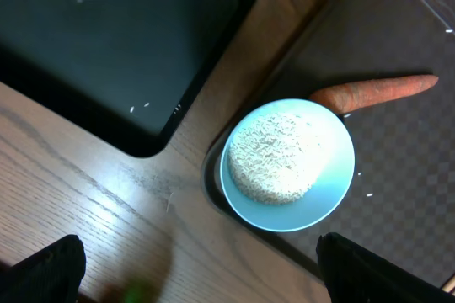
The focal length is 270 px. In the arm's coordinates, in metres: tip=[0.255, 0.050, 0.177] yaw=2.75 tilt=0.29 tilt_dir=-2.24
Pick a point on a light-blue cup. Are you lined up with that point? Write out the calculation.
Light-blue cup: at (290, 217)
Going straight down, the gripper lands at: (183, 151)
Error right in the picture ≈ 0.103 m
Error up in the picture ≈ -0.057 m
Picture right, in the arm's axes = (cos(yaw), sin(yaw)) = (cos(2.75), sin(2.75)) = (-0.924, 0.382)
Picture up, in the arm's axes = (-sin(yaw), cos(yaw)) = (-0.382, -0.924)
Move = error right × picture right + error up × picture up = 0.103 × (-0.924, 0.382) + (-0.057) × (-0.382, -0.924) = (-0.073, 0.092) m
New position = tip + move = (0.255, 0.050) + (-0.073, 0.092) = (0.182, 0.142) m
Distance to move = √((-0.073)² + 0.092²) = 0.117 m
Lined up (within 0.02 m)? 0.117 ≥ 0.02, so no
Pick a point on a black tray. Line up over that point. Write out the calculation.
Black tray: at (370, 39)
Going straight down, the gripper lands at: (183, 151)
Error right in the picture ≈ 0.182 m
Error up in the picture ≈ 0.114 m
Picture right, in the arm's axes = (cos(yaw), sin(yaw)) = (cos(2.75), sin(2.75)) = (-0.924, 0.382)
Picture up, in the arm's axes = (-sin(yaw), cos(yaw)) = (-0.382, -0.924)
Move = error right × picture right + error up × picture up = 0.182 × (-0.924, 0.382) + 0.114 × (-0.382, -0.924) = (-0.212, -0.036) m
New position = tip + move = (0.255, 0.050) + (-0.212, -0.036) = (0.043, 0.014) m
Distance to move = √((-0.212)² + (-0.036)²) = 0.215 m
Already lined up (within 0.02 m)? 0.215 ≥ 0.02, so no
